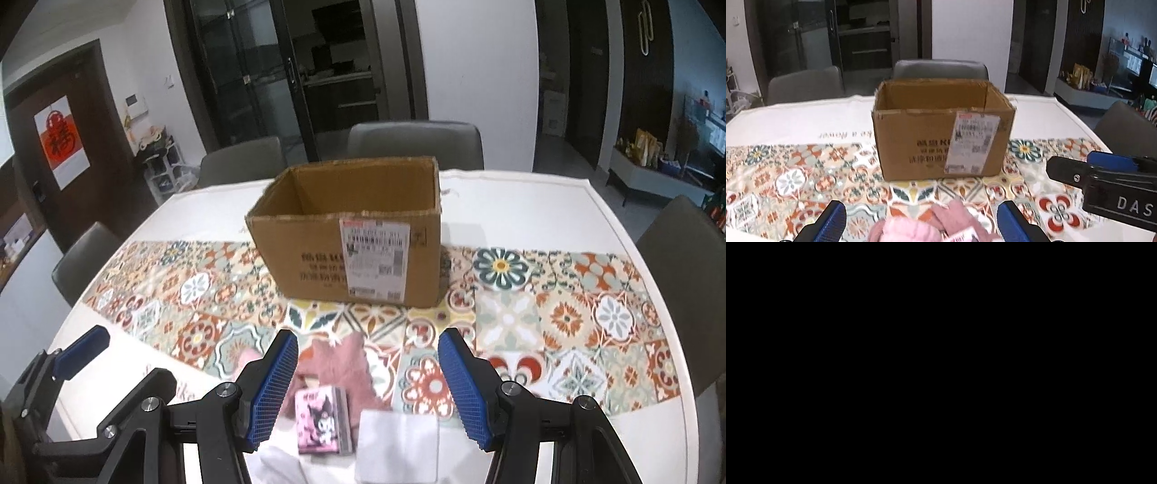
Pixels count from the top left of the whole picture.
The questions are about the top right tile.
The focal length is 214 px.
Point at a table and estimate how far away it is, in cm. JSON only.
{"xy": [785, 125], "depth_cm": 60.4}
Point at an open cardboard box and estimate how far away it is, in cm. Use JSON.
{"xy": [941, 139], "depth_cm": 34.5}
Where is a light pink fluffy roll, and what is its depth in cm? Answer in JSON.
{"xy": [907, 239], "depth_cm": 24.2}
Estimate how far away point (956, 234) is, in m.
0.290
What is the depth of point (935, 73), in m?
0.759
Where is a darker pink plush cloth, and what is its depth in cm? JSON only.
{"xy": [959, 217], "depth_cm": 31.7}
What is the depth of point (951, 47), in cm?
138.6
